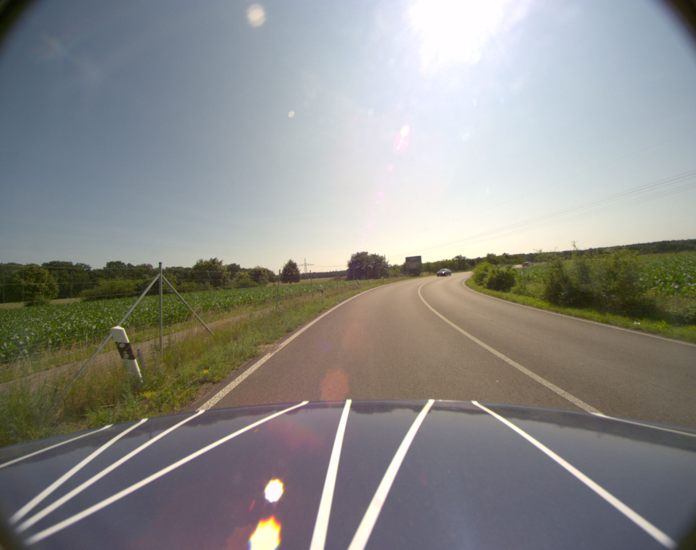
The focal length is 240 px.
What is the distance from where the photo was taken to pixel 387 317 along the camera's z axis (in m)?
9.28

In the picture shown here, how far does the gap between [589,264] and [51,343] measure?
791 inches

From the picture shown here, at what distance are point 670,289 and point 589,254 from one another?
10.5 ft

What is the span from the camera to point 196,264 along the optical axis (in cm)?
5950

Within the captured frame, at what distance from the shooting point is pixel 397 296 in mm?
17095

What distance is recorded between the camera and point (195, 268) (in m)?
58.9

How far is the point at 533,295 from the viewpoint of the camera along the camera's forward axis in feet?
44.7

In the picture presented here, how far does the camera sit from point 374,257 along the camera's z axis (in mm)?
77172

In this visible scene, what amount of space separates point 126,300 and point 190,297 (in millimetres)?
9707

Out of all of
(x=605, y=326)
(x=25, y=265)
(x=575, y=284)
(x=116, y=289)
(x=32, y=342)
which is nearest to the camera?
(x=605, y=326)

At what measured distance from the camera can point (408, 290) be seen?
20803 mm

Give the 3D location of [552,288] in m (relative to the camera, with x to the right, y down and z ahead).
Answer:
(9.24, 0.47, 11.11)

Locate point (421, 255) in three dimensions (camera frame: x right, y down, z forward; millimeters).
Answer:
(14811, -4498, 50155)

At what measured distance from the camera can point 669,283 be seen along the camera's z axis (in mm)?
10801

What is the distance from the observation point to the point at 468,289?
68.0 feet

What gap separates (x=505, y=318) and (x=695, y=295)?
23.2 ft

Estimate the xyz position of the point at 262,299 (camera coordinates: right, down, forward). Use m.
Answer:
(-7.43, 1.82, 20.83)

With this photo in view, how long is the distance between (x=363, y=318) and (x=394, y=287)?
628 inches

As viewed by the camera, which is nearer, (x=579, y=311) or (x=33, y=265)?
(x=579, y=311)

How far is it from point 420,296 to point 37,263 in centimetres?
6639

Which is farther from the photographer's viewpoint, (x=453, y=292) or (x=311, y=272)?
(x=453, y=292)

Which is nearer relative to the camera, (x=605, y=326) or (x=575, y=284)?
(x=605, y=326)

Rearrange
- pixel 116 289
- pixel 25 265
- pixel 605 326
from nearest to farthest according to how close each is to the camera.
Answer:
pixel 605 326
pixel 116 289
pixel 25 265
